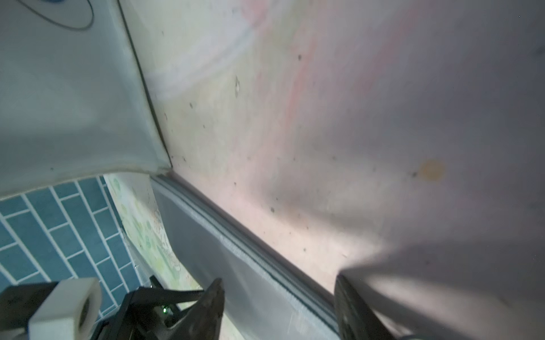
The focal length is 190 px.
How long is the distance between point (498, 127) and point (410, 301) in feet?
0.20

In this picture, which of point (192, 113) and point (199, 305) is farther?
point (192, 113)

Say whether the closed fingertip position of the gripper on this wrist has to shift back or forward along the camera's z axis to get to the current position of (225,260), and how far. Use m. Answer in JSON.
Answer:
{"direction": "forward", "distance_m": 0.060}

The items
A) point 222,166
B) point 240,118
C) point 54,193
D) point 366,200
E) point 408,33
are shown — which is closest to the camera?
point 408,33

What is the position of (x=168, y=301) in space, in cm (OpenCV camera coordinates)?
(-9.6, 10.6, 17.3)

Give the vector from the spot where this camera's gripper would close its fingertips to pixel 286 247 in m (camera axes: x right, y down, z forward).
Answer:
(0.006, -0.013, 0.012)

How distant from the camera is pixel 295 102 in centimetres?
7.6

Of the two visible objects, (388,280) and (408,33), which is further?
(388,280)

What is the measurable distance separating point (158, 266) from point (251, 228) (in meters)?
0.35

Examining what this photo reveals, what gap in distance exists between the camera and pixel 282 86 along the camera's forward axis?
0.08 meters

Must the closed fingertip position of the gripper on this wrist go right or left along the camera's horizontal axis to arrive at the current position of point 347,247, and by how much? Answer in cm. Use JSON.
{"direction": "right", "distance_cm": 3.0}

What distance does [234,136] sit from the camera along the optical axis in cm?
10.5

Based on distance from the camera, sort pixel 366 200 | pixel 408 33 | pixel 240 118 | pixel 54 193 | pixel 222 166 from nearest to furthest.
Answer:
pixel 408 33 → pixel 366 200 → pixel 240 118 → pixel 222 166 → pixel 54 193

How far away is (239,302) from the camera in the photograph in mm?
167

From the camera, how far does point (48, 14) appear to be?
0.12 metres

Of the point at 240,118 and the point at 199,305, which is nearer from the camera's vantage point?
the point at 199,305

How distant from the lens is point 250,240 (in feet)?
0.42

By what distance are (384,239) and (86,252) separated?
0.73m

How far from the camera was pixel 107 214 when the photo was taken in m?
0.53

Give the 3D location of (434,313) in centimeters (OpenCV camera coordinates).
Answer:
(5.7, 4.6, 6.8)

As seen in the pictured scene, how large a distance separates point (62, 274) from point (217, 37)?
727mm

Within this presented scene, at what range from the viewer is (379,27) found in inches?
2.08

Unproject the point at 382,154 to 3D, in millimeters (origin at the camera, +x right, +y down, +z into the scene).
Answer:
(35, -6, 62)

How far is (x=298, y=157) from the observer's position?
0.08m

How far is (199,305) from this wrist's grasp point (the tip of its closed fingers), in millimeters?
36

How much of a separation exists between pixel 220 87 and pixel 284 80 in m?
0.04
